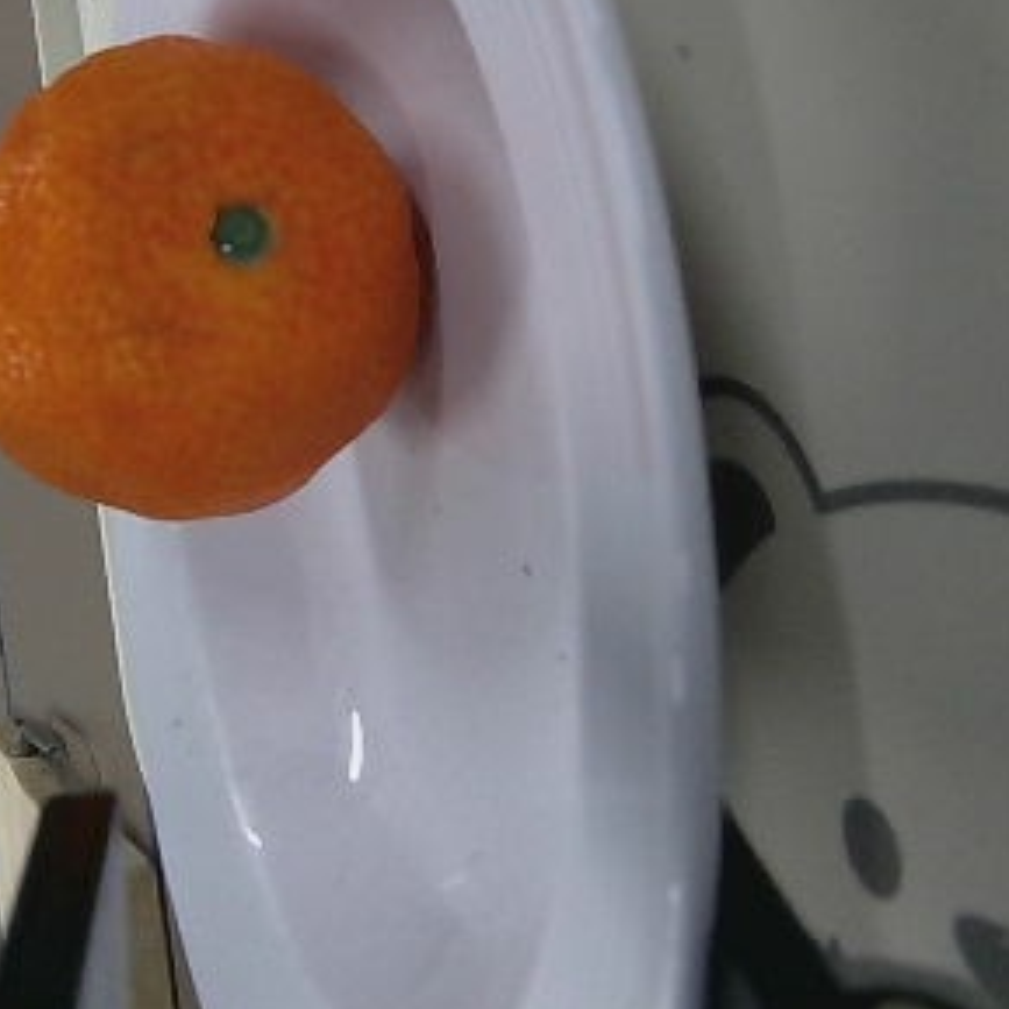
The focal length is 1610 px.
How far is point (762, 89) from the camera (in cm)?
17.5
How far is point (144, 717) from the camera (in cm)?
34.4
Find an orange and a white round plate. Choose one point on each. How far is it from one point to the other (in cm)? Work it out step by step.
Orange: pixel (183, 277), depth ≈ 21.0 cm
White round plate: pixel (424, 682), depth ≈ 25.0 cm
Offset in the image plane ≈ 7.2 cm
Depth offset = 25.0 − 21.0 = 4.0 cm
Straight-line distance = √(offset in the image plane² + depth offset²) = √(7.2² + 4.0²) = 8.2 cm
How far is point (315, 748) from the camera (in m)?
0.28
